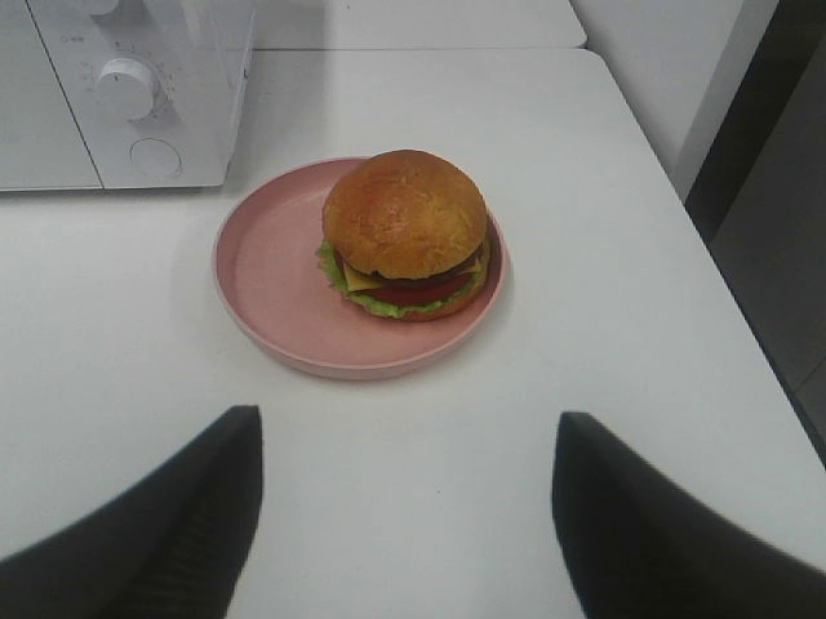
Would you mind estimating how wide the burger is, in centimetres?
The burger: about 11.6 centimetres.
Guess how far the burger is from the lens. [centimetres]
Close to 39.1 centimetres.
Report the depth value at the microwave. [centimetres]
It's about 42.4 centimetres away.
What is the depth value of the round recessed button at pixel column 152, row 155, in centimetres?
Somewhere near 48.4 centimetres.
